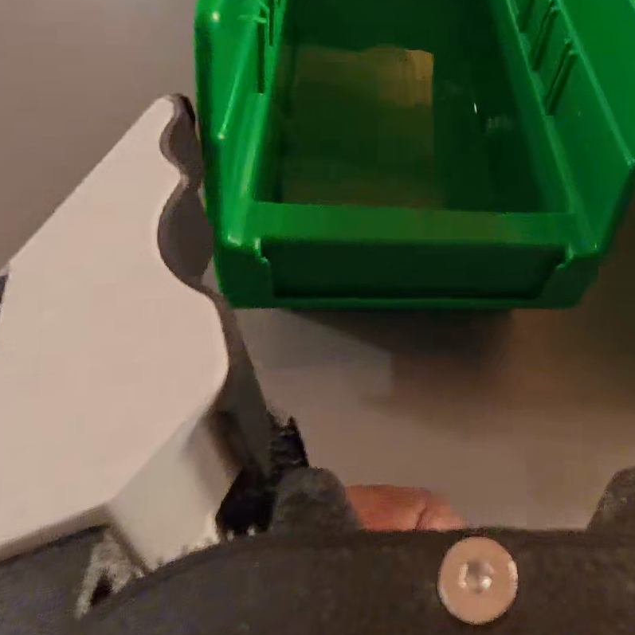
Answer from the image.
(1) How far into the scene is the point at (223, 87), counting from the camera?
Solution: 13.7 cm.
(2) For the point at (76, 79) and the point at (110, 284), how much farther from the camera is the first?
Solution: 16.8 cm.
(3) Calculate the distance from the point at (110, 284) to the point at (600, 405).
Solution: 15.2 cm.
(4) Which of these two is further from the camera: the point at (226, 199), the point at (600, 405)?
Solution: The point at (600, 405).
